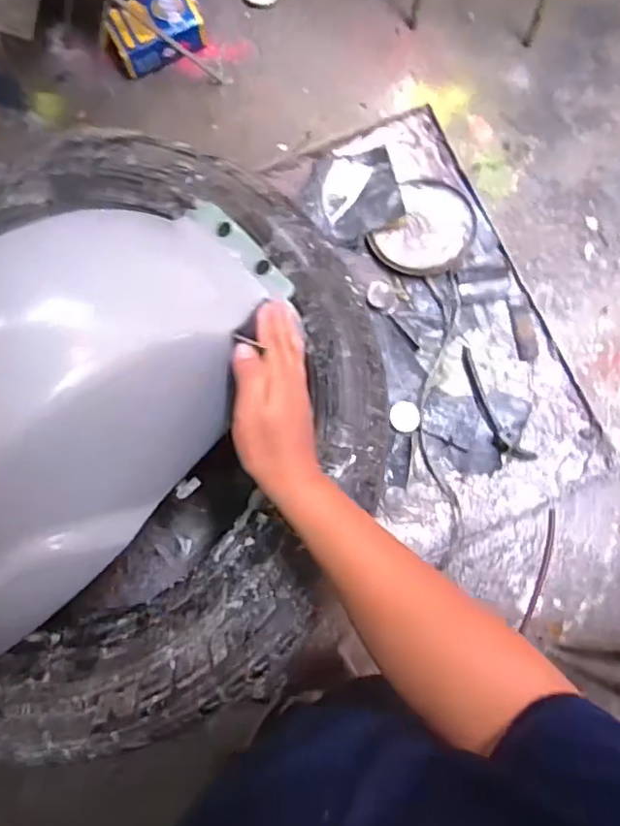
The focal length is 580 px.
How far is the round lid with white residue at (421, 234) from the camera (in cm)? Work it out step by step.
Edge pixels: (367, 236), (475, 236)
True size ≈ 15.7 cm
Size in the image = 475 − 367 = 108 px
Depth = focal length × true size / size in the image = 580 × 15.7 / 108 = 84.3 cm
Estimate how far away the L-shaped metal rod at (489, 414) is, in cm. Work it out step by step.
Edge pixels: (461, 348), (532, 460)
True size ≈ 17.9 cm
Size in the image = √((532 − 461)² + (460 − 348)²) = 133 px
Depth = focal length × true size / size in the image = 580 × 17.9 / 133 = 78.1 cm
